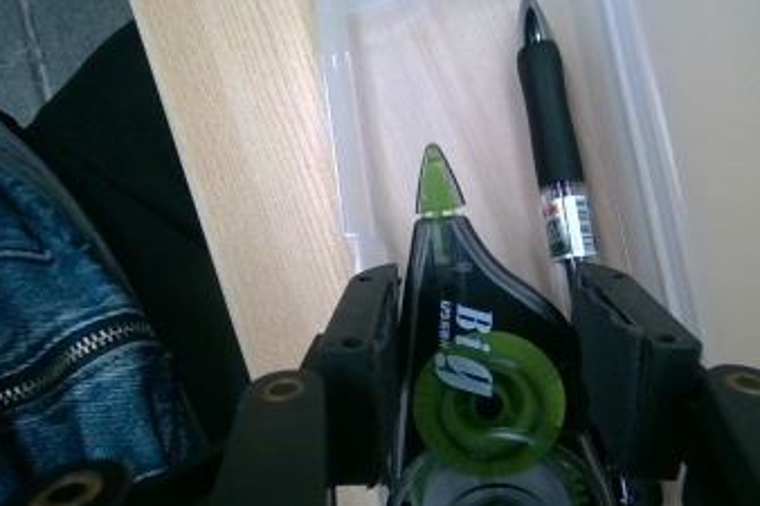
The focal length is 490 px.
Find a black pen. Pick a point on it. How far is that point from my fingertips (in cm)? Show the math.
Where the fingertips would meet: pixel (485, 305), depth ≈ 11.2 cm
Black pen: pixel (558, 165), depth ≈ 12.3 cm
Forward = object depth − fingertip depth = 12.3 − 11.2 = 1.1 cm
Right of the fingertips ≈ 2.0 cm
Down from the fingertips ≈ -3.4 cm
Total distance = √(forward² + right² + down²) = √(1.1² + 2.0² + (-3.4)²) = 4.1 cm
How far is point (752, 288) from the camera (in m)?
0.120
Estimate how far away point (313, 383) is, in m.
0.069
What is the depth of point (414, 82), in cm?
14.0
